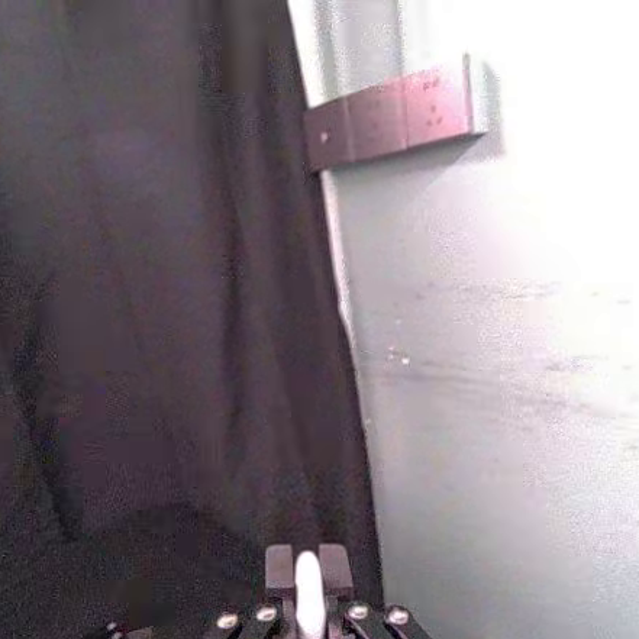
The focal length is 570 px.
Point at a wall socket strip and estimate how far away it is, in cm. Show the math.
Location: (436, 105)
Opposite edges: (389, 80), (404, 150)
Size in the image = √((404 - 389)² + (150 - 80)²) = 72 px
Physical size ≈ 8.8 cm
Depth = focal length × physical size / size in the image = 570 × 8.8 / 72 = 69.7 cm
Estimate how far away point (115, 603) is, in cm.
68.7
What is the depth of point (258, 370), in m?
0.91
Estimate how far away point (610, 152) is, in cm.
58.4
